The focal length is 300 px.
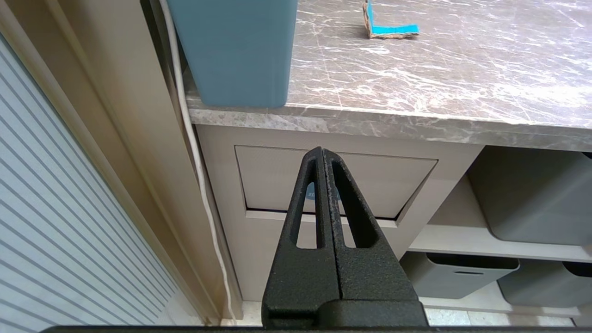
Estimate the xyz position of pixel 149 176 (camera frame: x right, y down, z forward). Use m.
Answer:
(-0.214, 0.007, 0.439)

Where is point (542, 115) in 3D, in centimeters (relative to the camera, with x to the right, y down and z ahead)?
(28.4, -6.5, 34.1)

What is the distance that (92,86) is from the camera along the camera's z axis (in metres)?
0.308

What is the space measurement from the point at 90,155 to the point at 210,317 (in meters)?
0.697

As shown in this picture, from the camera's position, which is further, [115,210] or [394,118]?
[115,210]

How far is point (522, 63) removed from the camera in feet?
1.349

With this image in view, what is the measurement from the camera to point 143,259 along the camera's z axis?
1.669ft

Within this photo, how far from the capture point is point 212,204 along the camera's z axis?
56.4 centimetres

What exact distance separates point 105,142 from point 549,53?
0.611 meters

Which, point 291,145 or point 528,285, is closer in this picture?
point 291,145

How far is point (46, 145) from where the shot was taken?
298mm

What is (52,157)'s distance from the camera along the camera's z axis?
0.306 m

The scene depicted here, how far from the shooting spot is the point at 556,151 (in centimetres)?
54.9

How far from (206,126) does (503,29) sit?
0.491 metres

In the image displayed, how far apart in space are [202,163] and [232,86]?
0.201 m

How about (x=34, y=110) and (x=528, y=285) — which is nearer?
(x=34, y=110)

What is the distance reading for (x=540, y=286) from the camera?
0.878 metres
